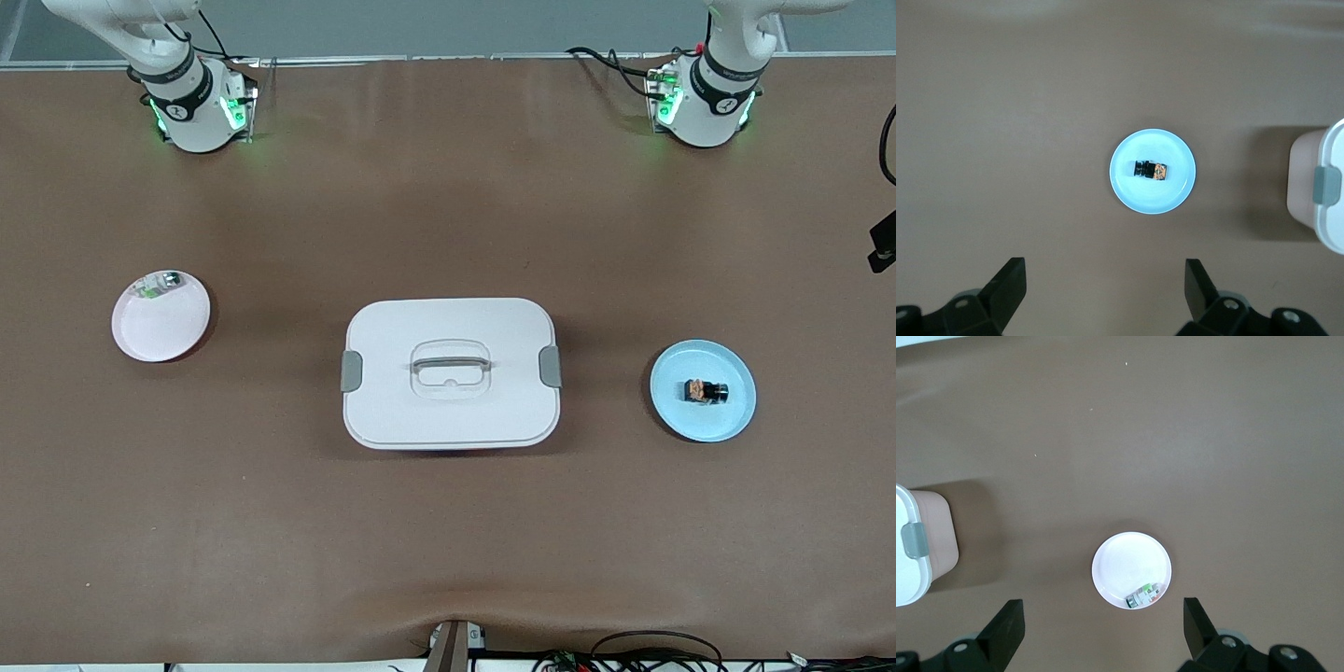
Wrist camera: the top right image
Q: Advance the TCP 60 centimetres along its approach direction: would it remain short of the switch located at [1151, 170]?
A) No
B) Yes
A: A)
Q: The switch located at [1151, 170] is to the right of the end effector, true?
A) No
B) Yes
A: B)
